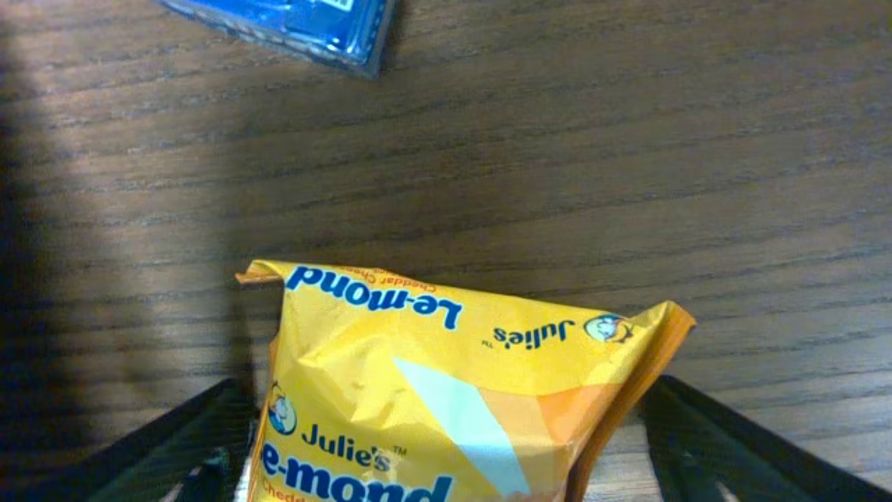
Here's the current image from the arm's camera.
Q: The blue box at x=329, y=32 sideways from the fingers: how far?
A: Compared with the fingertips, the blue box sits off to the side by 1.7 centimeters to the left.
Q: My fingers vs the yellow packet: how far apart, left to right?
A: The TCP must translate sideways to align with the yellow packet, by 0.2 centimeters to the right.
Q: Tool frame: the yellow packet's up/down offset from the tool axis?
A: In the wrist view, the vertical jog that puts the tool tip in line with the yellow packet is 2.4 centimeters up.
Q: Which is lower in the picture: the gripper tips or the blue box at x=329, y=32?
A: In the picture, the gripper tips appear lower than the blue box at x=329, y=32.
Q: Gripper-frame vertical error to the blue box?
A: According to the wrist camera, the blue box sits relative to the claw's center line at 7.3 centimeters up.
